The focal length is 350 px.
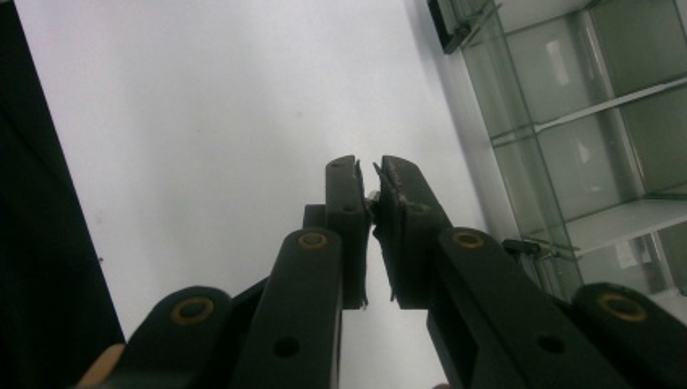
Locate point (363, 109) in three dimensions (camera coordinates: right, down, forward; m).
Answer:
(0.010, -0.041, 0.170)

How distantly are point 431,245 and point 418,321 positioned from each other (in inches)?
4.18

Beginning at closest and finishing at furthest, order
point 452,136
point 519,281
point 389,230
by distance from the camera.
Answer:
point 519,281 → point 389,230 → point 452,136

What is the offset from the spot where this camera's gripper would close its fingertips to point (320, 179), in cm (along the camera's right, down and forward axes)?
(-2.0, -1.4, 5.9)

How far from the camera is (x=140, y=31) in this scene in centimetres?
17.2

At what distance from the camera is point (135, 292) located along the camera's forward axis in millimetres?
176

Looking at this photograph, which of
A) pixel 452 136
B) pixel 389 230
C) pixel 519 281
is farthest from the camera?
pixel 452 136

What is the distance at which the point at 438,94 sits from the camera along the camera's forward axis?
16.8 cm

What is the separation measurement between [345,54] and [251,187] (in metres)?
0.08

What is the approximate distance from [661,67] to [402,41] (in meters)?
0.10

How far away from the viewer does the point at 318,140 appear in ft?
0.56

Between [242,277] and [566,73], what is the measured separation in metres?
0.19

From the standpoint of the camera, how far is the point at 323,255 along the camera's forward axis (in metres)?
0.07

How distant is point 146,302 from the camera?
0.18 metres

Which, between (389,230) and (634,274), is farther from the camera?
(634,274)

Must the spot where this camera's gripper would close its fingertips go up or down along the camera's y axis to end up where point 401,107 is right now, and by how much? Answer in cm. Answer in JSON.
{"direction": "up", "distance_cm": 4.8}

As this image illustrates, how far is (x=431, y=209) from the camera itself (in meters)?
0.08

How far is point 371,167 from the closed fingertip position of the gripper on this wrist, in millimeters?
61

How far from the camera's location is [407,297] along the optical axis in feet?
0.27

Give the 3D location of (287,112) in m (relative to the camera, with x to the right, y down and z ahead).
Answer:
(-0.027, -0.040, 0.171)

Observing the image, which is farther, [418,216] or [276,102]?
[276,102]

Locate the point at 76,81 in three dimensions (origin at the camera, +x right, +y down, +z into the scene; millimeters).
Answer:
(-132, -56, 174)

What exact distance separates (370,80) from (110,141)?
13.2cm

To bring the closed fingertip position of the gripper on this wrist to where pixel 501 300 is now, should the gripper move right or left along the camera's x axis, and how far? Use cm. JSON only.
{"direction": "right", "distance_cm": 1.8}

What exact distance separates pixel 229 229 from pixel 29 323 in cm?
19.9

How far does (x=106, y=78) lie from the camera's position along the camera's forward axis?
17.4 centimetres
